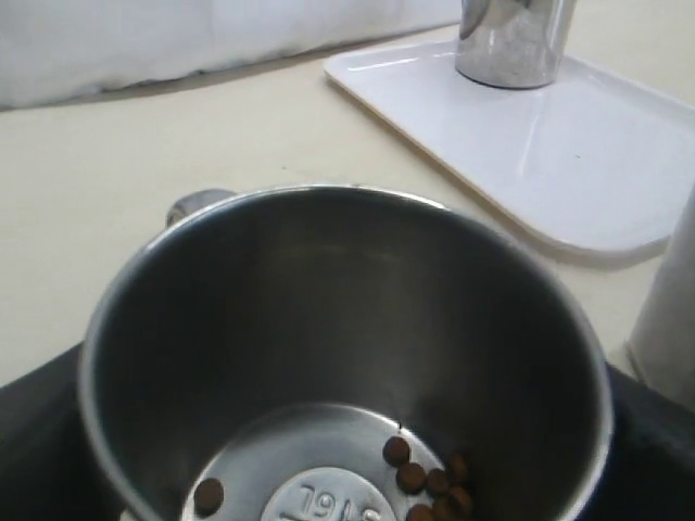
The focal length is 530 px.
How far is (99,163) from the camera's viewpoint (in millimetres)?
295

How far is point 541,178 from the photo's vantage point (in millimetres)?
292

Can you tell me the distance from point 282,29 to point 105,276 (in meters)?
0.26

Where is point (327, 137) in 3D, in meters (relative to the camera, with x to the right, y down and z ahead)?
(-0.011, -0.060, 0.328)

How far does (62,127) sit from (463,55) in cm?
28.4

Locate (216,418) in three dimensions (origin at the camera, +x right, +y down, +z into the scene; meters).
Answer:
(-0.027, 0.038, 0.112)

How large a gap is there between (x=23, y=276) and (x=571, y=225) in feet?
0.80

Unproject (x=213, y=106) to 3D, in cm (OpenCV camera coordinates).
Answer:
(-8.8, -8.6, 35.8)

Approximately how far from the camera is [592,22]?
21.53 inches

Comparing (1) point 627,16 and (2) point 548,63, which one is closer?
(2) point 548,63

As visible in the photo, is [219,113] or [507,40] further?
[507,40]

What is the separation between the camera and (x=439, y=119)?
1.127ft

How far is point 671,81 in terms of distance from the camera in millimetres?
416

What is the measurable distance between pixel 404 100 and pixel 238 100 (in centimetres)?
11.4

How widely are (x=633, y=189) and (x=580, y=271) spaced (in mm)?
85

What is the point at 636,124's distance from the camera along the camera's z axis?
1.153 feet

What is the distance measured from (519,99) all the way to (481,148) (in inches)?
3.39

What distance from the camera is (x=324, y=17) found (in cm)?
42.4

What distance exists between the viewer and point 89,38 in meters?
0.34

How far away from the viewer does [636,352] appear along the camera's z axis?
0.19 meters

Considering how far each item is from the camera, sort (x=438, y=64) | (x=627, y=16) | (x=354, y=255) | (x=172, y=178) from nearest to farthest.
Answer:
(x=354, y=255) → (x=172, y=178) → (x=438, y=64) → (x=627, y=16)

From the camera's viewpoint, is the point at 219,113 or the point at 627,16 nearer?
the point at 219,113

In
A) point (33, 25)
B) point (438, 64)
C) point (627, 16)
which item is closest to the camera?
point (33, 25)
